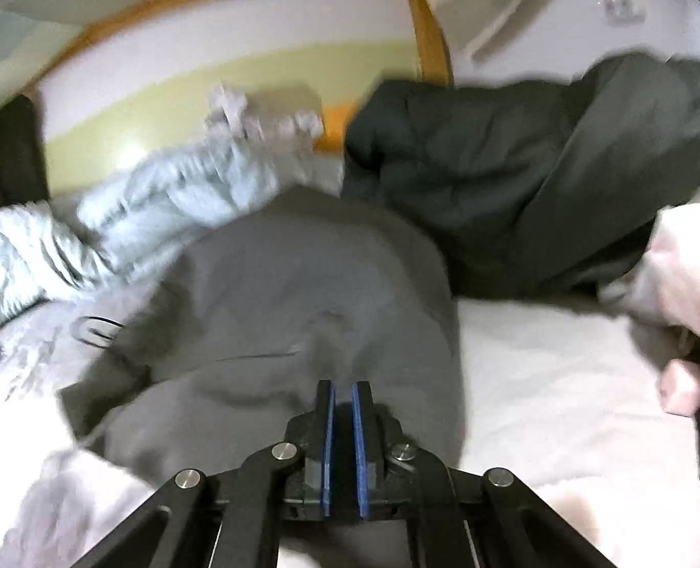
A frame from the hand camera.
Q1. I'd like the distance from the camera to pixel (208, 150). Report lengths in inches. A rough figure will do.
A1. 22 inches

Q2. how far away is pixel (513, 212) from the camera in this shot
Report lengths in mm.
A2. 216 millimeters

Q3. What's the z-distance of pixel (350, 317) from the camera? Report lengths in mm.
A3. 161 millimeters

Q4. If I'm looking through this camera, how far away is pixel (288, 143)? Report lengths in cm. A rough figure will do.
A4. 74 centimeters

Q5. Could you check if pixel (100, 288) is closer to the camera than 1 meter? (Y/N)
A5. Y

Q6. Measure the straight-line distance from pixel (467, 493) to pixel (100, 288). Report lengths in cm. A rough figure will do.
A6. 72 centimeters

